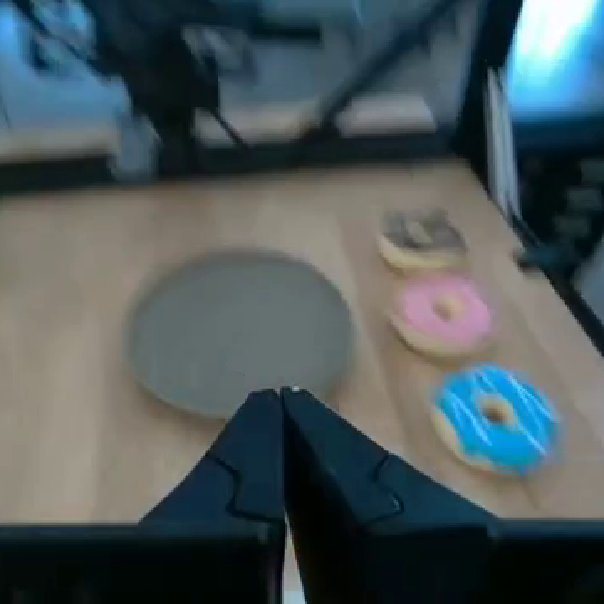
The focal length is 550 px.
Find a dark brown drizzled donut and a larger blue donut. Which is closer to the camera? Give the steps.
Dark brown drizzled donut: at (421, 232), depth ≈ 55.9 cm
Larger blue donut: at (507, 435), depth ≈ 37.3 cm
Compare the depths: 37.3 < 55.9
Closer: larger blue donut
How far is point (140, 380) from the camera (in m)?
0.44
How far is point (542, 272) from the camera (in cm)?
52.1
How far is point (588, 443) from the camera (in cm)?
39.6
